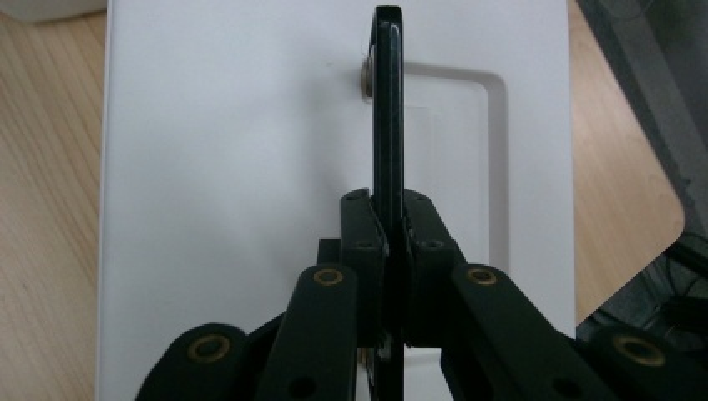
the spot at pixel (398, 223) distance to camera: 9.2 centimeters
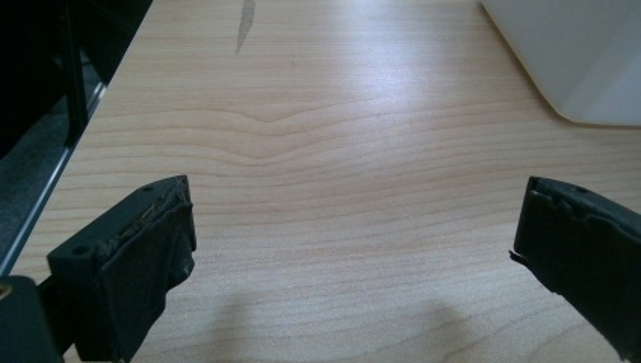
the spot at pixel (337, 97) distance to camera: 18.5 centimeters
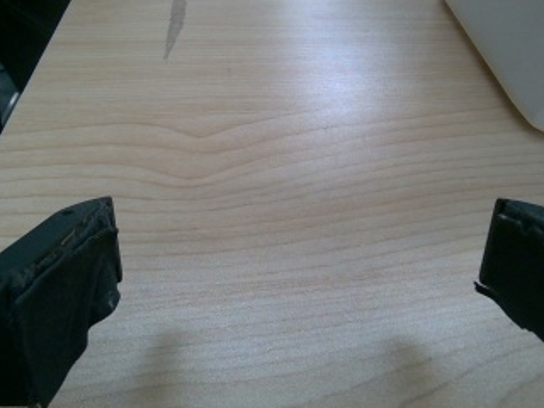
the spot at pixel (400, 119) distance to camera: 18.1 centimeters
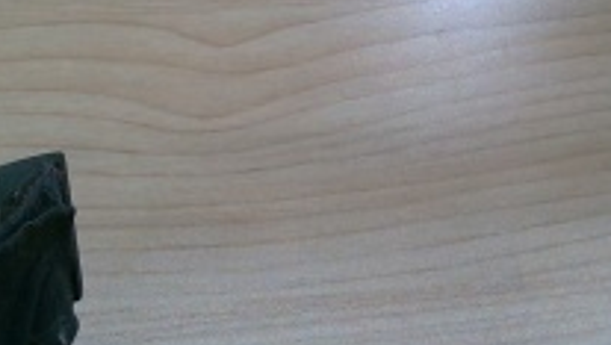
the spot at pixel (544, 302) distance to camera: 12.6 centimeters
